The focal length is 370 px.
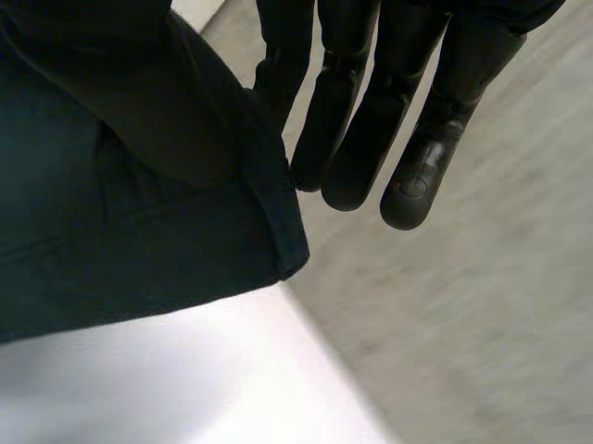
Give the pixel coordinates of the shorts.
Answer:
(111,204)

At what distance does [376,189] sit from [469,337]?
29.3 centimetres

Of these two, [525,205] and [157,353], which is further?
[525,205]

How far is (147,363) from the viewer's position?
1.169 ft

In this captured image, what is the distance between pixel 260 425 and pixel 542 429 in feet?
1.443

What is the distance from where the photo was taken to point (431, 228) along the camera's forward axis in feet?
2.054

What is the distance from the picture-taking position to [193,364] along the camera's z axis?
1.308ft

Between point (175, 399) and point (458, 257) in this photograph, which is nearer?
point (175, 399)

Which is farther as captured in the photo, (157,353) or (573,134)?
(573,134)

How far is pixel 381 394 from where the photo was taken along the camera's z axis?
0.645 m

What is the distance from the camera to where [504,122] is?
1.929 feet

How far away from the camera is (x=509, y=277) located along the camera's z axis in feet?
1.879

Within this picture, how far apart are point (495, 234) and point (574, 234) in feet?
0.346

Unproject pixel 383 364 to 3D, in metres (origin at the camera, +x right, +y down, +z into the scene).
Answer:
(0.160, 0.260, 0.647)

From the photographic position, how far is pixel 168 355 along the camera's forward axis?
0.382 m

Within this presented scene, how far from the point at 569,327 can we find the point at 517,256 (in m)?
0.122

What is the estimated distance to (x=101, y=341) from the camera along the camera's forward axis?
0.335m

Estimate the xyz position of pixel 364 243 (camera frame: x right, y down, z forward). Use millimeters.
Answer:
(131, 46, 674)
